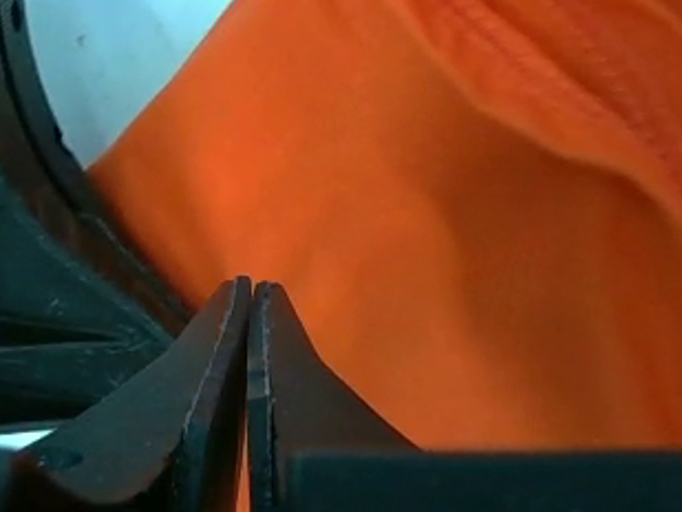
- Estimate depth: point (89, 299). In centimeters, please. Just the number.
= 20
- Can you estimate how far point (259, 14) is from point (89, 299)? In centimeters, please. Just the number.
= 8
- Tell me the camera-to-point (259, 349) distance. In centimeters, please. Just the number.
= 11
